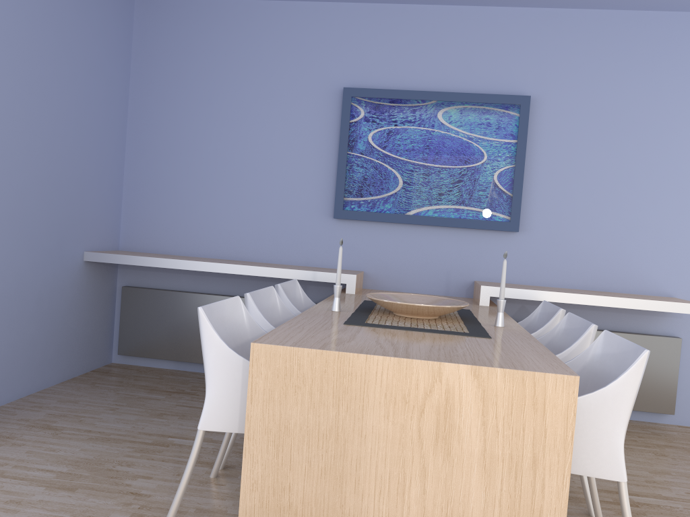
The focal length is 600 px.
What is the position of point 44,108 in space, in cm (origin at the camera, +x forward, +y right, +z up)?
(344, -173, 86)

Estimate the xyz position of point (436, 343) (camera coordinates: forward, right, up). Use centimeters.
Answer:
(214, 33, -31)

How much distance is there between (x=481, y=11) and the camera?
4.04 meters

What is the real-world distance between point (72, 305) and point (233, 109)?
5.68 ft

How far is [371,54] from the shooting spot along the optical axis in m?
4.14

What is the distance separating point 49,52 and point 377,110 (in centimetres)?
204

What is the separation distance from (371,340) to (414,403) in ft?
1.11

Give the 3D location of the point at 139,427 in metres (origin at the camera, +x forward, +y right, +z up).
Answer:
(3.11, -1.07, -0.88)

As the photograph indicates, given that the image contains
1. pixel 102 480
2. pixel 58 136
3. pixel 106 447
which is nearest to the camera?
pixel 102 480

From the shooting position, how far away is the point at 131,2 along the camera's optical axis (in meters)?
4.31

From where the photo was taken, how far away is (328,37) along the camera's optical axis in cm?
418

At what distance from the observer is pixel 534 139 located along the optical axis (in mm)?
4018

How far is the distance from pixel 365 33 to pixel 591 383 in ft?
9.39

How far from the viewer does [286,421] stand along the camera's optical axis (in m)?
1.88

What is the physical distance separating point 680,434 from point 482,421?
8.65 ft

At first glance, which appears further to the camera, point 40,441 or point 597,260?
point 597,260

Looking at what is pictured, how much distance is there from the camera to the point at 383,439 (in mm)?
1845

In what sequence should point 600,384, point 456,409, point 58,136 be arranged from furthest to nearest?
point 58,136 > point 600,384 > point 456,409

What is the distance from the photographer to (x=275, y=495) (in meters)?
1.90

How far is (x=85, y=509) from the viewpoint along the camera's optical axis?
2.20 meters

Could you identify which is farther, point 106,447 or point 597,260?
point 597,260

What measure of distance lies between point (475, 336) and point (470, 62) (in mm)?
2378
